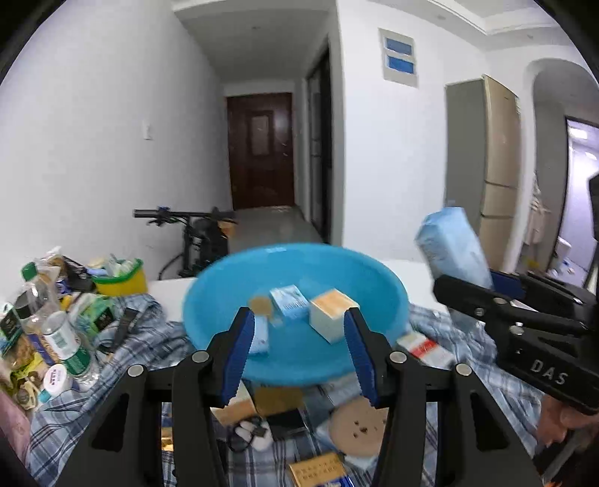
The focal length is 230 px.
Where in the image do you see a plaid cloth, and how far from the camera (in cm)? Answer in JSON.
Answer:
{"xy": [468, 352], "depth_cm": 26.8}

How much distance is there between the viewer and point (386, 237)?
5.914 ft

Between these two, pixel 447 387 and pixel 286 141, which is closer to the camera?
pixel 447 387

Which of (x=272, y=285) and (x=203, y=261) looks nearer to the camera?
(x=272, y=285)

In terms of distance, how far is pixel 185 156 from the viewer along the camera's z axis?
5.678 ft

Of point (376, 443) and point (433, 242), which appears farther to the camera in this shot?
point (376, 443)

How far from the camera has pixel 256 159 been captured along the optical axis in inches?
153.51

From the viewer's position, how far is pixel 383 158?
1.523 m

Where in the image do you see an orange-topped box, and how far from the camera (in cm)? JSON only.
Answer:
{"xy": [329, 314], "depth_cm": 34.0}

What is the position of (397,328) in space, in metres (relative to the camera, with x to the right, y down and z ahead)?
(0.119, 0.092, 0.252)

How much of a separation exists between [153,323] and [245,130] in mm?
4069

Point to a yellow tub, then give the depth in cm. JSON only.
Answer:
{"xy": [119, 279], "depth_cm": 39.6}

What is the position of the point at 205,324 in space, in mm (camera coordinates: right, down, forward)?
(-134, 102, 299)

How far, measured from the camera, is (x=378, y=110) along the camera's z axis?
136.2 centimetres

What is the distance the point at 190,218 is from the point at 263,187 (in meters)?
3.410

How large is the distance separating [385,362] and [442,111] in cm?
213.3

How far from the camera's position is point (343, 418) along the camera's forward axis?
0.656 feet

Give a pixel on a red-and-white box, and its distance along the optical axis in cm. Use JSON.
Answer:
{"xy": [423, 344], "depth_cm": 30.5}

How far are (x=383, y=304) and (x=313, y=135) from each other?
2904 mm

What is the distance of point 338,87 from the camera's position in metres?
1.375

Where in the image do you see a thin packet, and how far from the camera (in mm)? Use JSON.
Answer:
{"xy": [260, 333], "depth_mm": 356}

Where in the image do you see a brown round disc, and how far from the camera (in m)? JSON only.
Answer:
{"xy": [359, 427], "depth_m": 0.187}

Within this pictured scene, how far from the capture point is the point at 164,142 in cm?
128.1
